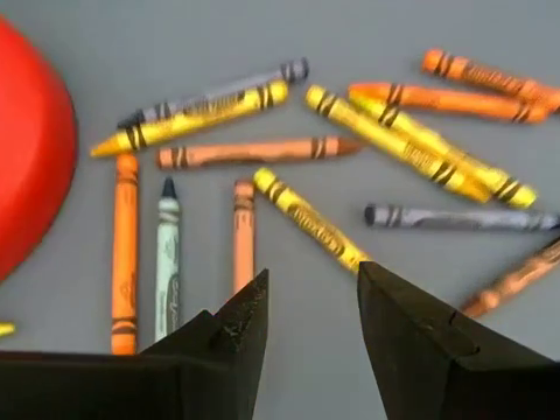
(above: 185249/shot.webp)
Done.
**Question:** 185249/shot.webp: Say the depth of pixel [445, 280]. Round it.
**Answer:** about 0.16 meters

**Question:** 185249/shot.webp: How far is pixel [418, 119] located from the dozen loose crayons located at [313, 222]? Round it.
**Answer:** about 0.07 meters

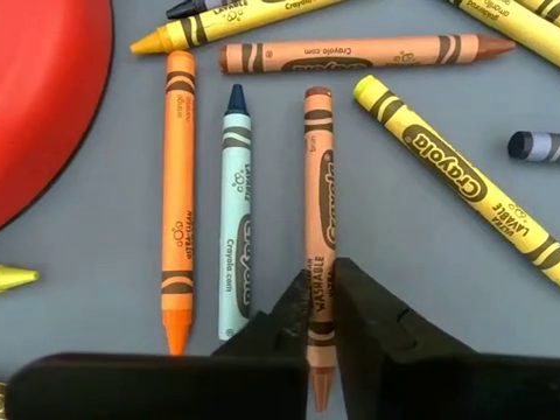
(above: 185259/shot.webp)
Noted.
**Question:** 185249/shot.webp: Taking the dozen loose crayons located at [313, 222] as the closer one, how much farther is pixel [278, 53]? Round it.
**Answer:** about 0.03 meters

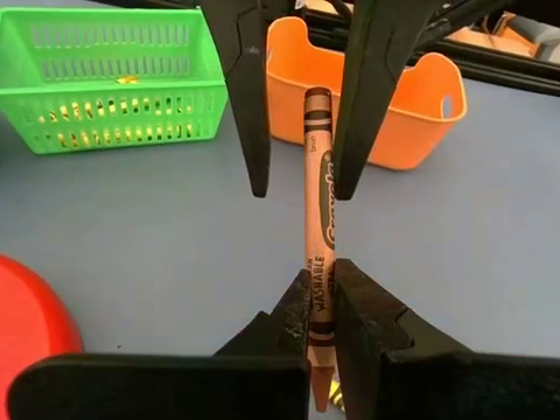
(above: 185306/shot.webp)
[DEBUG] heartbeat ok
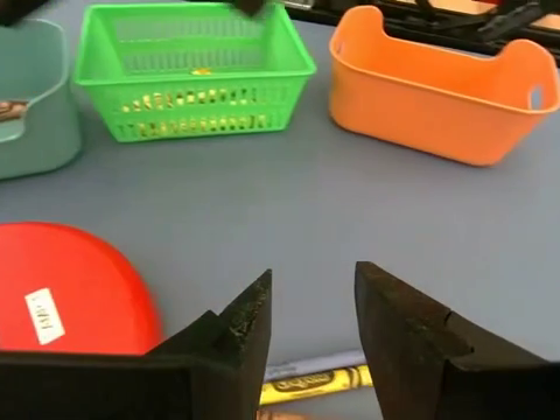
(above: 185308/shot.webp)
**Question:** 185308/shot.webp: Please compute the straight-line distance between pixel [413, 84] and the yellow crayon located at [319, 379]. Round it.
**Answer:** about 0.19 meters

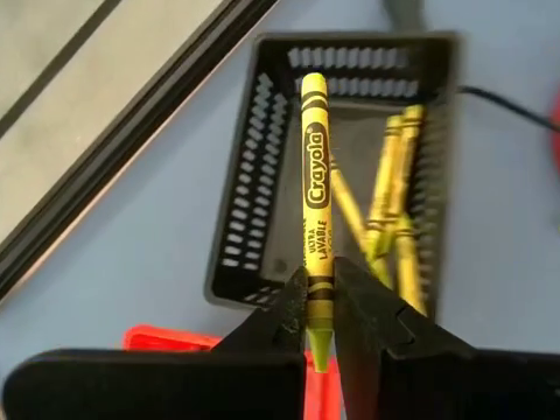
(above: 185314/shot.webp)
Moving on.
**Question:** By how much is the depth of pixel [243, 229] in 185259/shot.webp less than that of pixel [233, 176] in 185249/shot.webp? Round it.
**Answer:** 0.06 meters

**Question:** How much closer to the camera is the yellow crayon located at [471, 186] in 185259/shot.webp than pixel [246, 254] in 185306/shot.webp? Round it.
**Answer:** 0.12 meters

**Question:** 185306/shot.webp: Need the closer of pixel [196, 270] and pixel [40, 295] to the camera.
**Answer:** pixel [40, 295]

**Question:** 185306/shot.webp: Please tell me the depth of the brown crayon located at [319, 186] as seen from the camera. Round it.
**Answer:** about 0.11 meters

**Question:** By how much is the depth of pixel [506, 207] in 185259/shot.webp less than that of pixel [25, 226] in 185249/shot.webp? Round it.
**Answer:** 0.04 meters

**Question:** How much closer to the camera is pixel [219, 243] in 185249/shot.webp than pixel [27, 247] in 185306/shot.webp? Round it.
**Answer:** 0.05 meters

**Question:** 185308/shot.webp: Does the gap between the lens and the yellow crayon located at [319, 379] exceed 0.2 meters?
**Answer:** no

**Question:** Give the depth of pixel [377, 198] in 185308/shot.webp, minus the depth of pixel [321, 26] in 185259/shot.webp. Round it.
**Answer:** 0.13 meters

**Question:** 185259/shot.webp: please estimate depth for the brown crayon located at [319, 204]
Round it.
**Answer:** about 0.10 meters

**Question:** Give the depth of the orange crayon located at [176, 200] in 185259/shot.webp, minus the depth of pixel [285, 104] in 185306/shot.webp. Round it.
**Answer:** -0.16 meters

